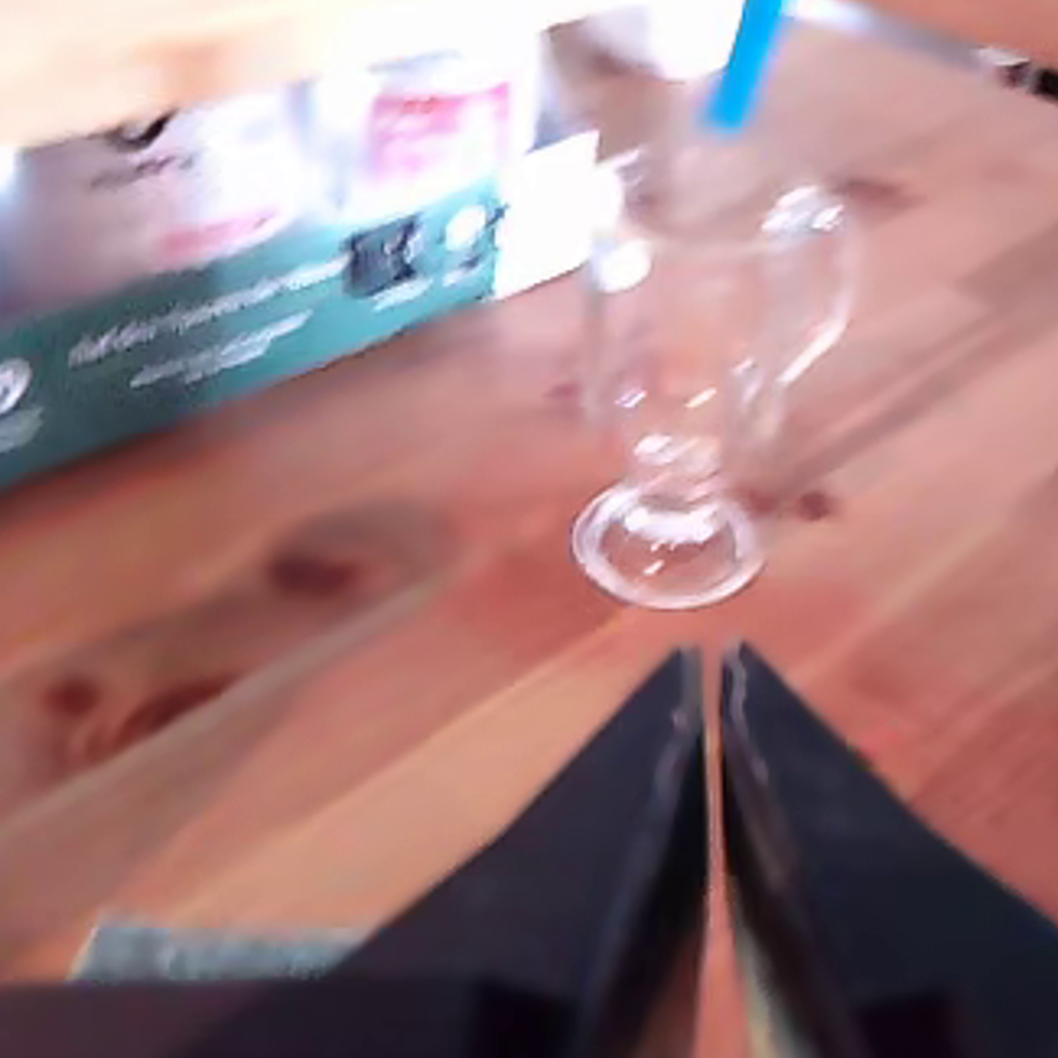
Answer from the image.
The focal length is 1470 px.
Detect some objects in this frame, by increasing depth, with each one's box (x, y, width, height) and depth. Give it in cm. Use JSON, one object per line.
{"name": "clear glass mug", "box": [573, 140, 286, 469], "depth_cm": 36.1}
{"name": "white can", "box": [309, 36, 238, 185], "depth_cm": 49.3}

